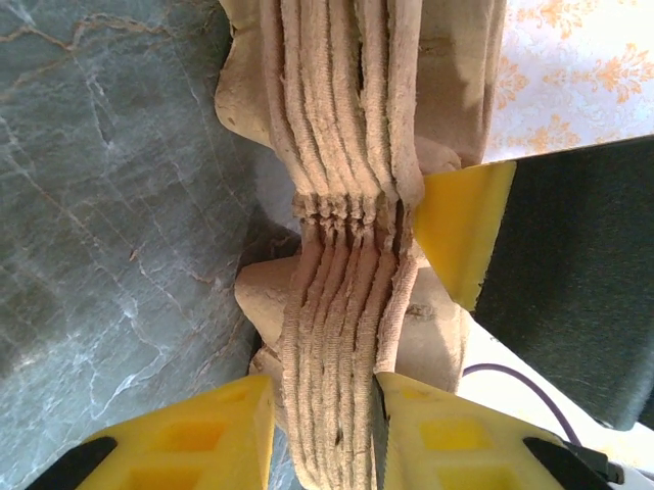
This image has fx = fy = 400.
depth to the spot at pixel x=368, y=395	101 mm
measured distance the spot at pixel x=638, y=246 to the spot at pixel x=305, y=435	92 mm
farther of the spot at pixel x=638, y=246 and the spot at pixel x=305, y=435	The spot at pixel x=305, y=435
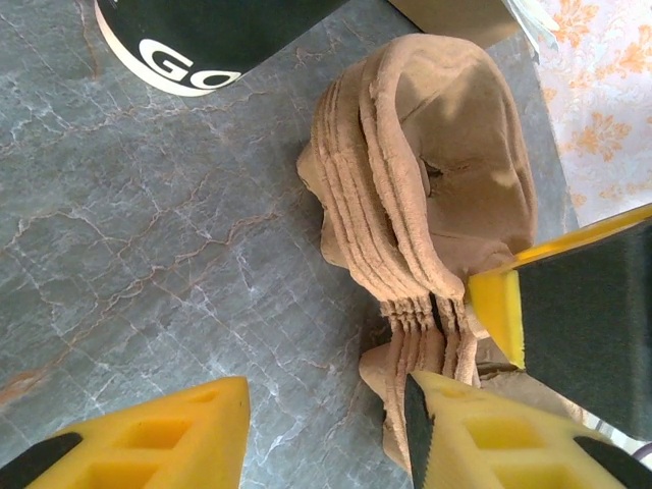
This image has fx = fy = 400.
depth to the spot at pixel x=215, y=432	69 mm
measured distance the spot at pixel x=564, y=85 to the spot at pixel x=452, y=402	560 mm
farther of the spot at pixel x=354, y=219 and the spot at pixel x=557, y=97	The spot at pixel x=557, y=97
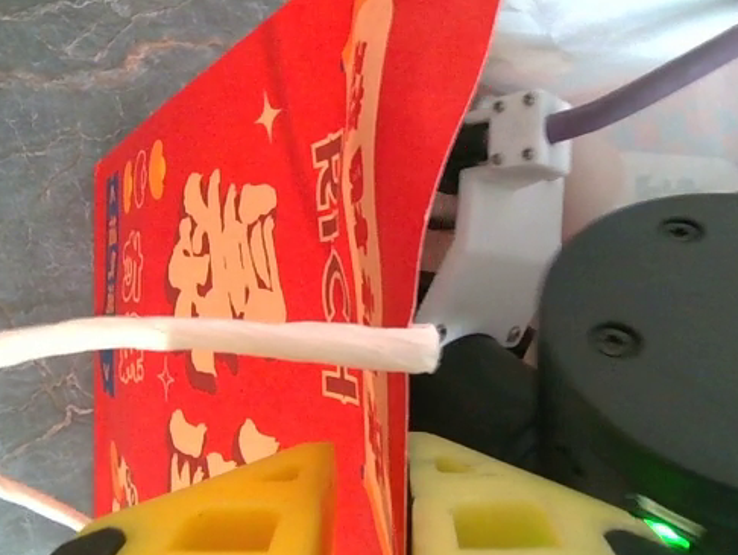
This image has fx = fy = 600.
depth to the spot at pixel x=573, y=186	182 mm
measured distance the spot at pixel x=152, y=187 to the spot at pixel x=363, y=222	144 mm
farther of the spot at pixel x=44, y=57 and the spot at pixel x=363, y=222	The spot at pixel x=44, y=57
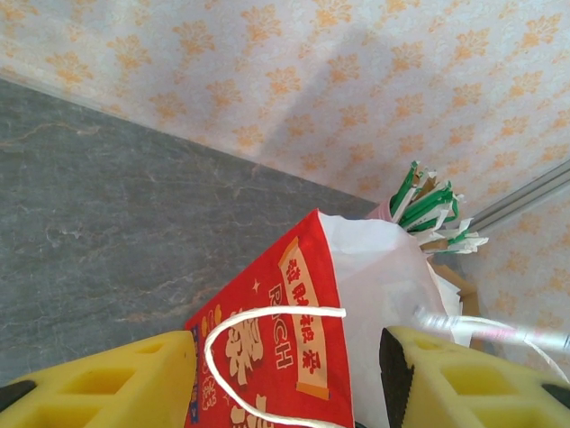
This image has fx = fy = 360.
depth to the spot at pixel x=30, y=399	60 mm
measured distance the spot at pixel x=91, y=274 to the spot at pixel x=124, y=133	234 mm
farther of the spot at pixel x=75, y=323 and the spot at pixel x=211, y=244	The spot at pixel x=211, y=244
